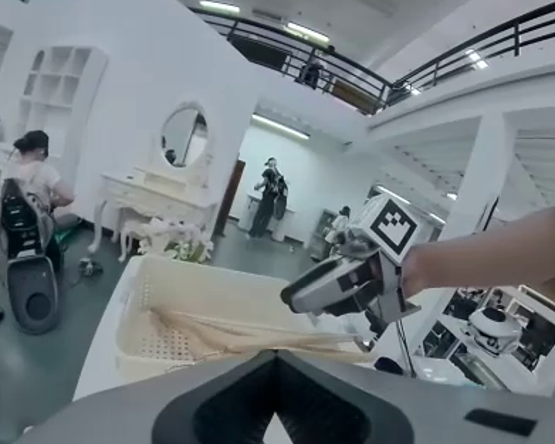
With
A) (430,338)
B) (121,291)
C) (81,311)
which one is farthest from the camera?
(430,338)

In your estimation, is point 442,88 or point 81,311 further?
point 442,88

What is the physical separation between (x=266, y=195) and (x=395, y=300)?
4.110 meters

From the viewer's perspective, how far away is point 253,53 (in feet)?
11.062

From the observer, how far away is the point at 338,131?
3.627m

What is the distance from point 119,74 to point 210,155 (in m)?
1.369

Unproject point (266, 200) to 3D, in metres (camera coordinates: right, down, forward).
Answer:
(-0.227, -0.430, 4.304)

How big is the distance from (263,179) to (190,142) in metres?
2.521

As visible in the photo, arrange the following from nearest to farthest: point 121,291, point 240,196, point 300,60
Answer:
point 121,291
point 300,60
point 240,196

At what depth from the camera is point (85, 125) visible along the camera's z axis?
1750mm

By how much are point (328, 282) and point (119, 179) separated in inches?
76.52

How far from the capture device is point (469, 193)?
1348 mm

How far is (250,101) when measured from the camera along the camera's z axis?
1973 mm

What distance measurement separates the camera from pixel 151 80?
69.90 inches

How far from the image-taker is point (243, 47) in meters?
3.331

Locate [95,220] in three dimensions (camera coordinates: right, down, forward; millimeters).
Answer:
(-1613, -50, 1570)

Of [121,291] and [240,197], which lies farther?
[240,197]

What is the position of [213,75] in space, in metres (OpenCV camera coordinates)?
(-0.601, -1.427, 1.848)

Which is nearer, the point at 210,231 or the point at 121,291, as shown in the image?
the point at 121,291

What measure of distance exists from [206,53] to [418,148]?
3.342 meters

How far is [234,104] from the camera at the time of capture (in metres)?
1.950

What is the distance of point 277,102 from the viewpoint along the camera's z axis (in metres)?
3.358

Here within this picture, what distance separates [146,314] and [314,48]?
14.570 feet
